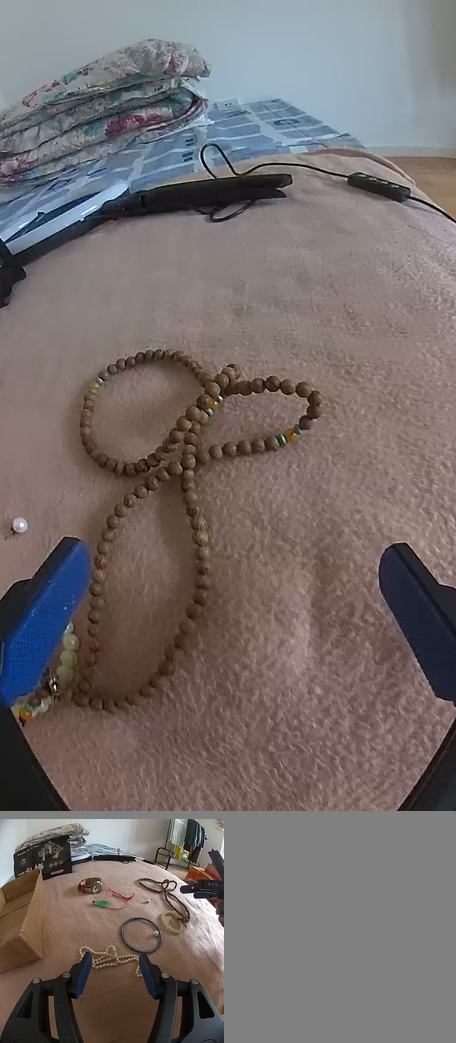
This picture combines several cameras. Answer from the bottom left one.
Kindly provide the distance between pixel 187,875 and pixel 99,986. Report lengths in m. about 1.859 m
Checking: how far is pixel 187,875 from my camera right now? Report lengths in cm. about 118.8 cm
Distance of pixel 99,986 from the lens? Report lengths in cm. about 11.7 cm
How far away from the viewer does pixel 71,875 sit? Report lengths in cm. about 30.9 cm
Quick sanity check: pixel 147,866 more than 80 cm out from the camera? nope
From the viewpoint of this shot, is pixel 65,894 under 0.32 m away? yep
